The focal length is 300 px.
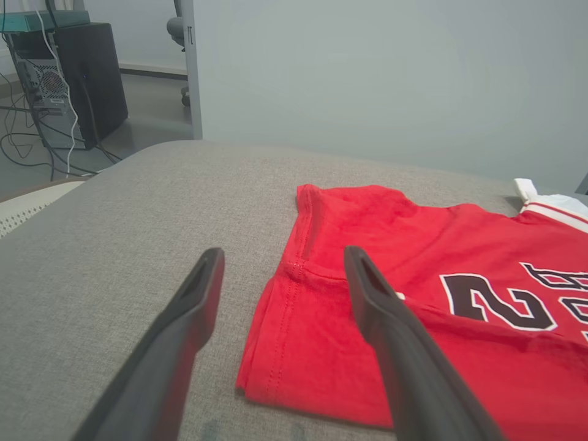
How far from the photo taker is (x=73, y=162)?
1210 millimetres

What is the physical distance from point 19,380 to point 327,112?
2.360 ft

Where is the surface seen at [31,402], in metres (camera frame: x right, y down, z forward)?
(-0.154, 0.107, 0.160)

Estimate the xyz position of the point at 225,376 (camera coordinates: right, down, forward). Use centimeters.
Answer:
(-4.2, 9.6, 17.7)

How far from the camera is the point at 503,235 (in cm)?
28.6

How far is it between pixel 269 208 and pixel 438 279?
0.176m

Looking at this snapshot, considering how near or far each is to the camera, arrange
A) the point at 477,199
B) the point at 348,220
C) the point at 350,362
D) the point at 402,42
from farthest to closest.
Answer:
the point at 402,42 → the point at 477,199 → the point at 348,220 → the point at 350,362

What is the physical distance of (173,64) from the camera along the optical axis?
8.400 feet

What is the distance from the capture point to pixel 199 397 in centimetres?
16.8

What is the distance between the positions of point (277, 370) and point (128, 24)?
3036mm

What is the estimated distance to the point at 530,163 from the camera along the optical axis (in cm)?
71.1

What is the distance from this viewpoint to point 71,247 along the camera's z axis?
260 mm

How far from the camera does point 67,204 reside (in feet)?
1.083

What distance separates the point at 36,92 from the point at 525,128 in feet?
5.179

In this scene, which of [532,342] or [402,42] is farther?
[402,42]

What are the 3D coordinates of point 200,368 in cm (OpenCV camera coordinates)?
(-5.8, 9.3, 18.0)

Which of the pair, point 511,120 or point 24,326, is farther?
point 511,120

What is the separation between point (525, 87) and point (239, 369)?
31.10 inches

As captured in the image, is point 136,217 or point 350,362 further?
point 136,217

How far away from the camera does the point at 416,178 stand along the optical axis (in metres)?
0.412

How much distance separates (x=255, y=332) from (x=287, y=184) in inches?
8.43

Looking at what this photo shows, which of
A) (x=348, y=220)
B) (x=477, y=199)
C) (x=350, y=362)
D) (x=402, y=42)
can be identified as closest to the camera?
(x=350, y=362)

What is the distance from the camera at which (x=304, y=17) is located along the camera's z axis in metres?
0.636
